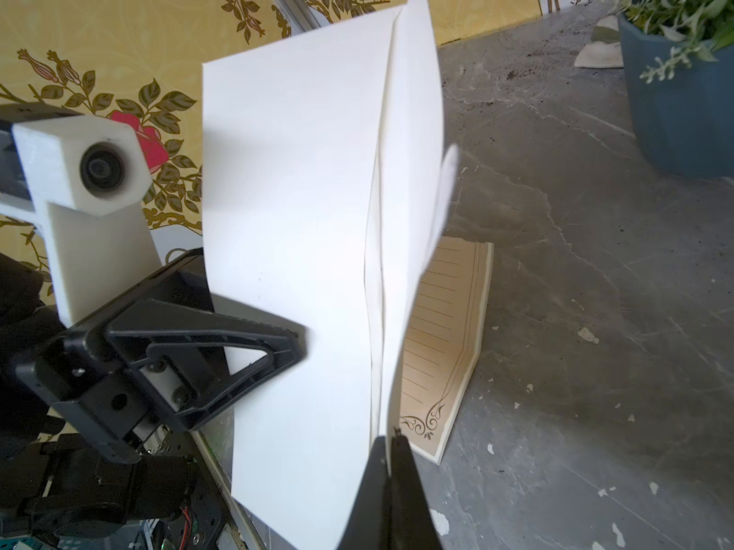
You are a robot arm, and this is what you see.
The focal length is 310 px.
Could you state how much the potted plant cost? The photo cannot show its price.
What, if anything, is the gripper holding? A white, folded paper item, possibly an envelope.
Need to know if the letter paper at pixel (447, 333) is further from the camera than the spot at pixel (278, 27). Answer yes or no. no
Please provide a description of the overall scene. A black gripper with a white fitting holds a white, folded paper item above a grey, marbled surface with pale specks. Beneath it lies tan lined paper with an ornate border, and a green plant in a blue pot stands at the upper right. A yellow background with a floral pattern is visible at the upper left.
